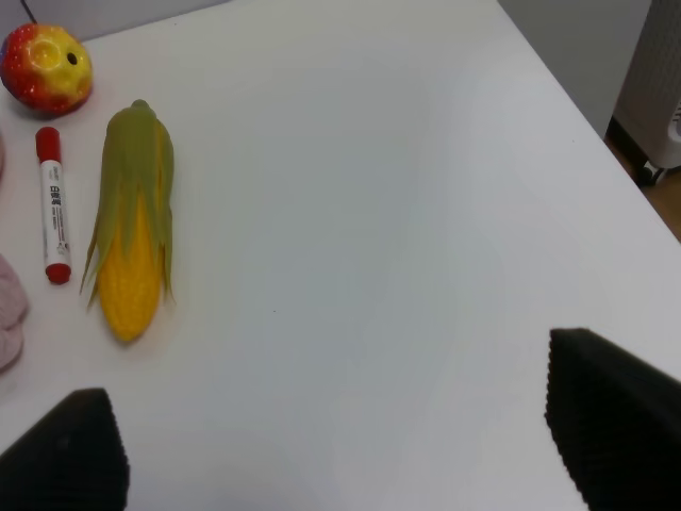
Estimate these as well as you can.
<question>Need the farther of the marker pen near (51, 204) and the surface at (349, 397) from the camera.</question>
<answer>marker pen near (51, 204)</answer>
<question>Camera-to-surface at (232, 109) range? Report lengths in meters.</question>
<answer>0.498</answer>
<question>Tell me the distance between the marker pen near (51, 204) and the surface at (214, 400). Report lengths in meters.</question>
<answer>0.193</answer>
